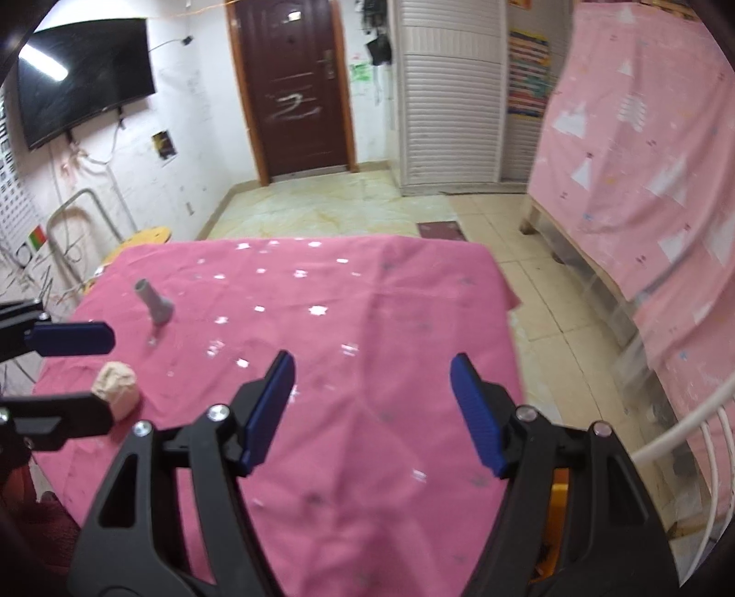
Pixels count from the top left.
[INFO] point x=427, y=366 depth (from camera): 193 mm
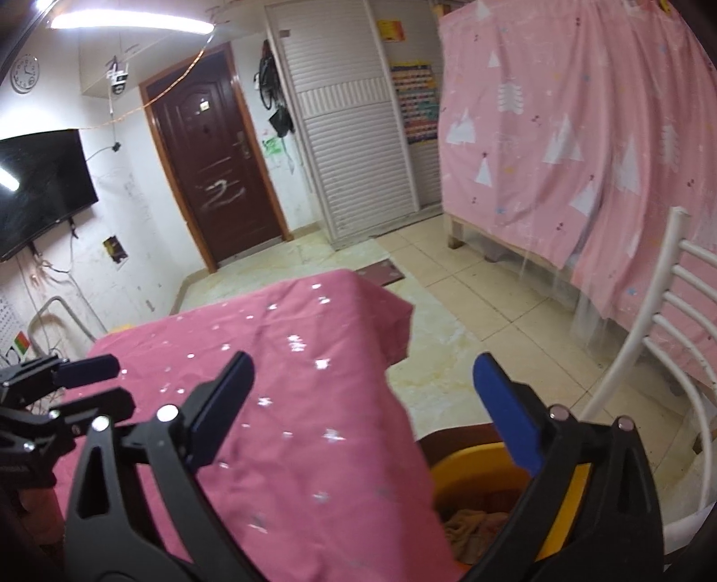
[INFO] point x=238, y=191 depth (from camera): 2260 mm
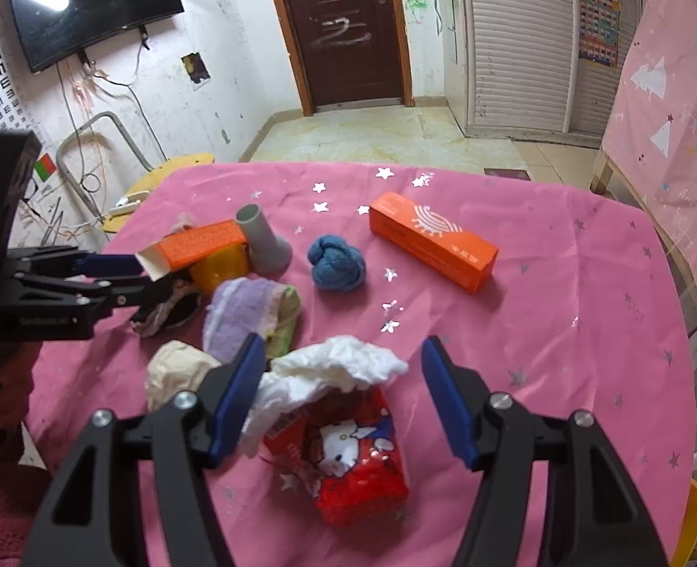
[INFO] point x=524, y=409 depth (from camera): 69 mm
